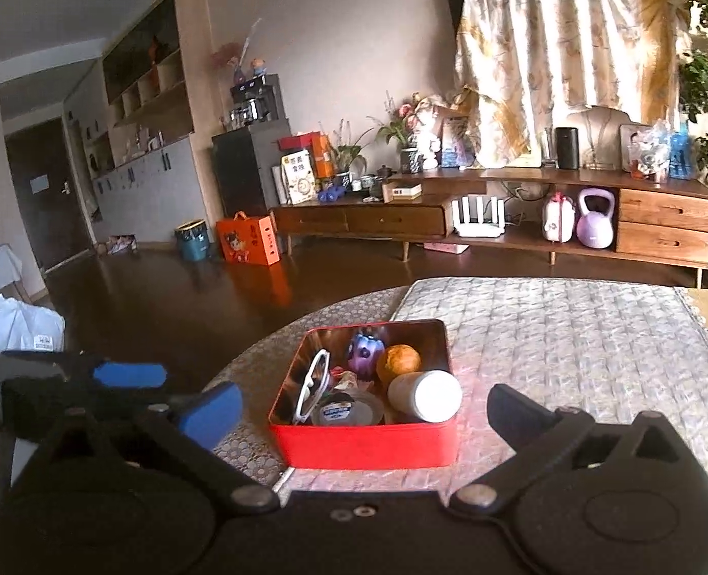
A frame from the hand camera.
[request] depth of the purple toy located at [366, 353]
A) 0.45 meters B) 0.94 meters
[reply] A
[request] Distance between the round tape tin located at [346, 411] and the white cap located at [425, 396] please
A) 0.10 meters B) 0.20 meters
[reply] A
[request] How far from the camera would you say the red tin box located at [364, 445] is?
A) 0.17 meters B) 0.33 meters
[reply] B
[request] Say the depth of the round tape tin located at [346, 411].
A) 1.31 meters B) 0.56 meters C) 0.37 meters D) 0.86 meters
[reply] C
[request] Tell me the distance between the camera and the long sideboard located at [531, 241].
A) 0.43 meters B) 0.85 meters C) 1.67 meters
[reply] C
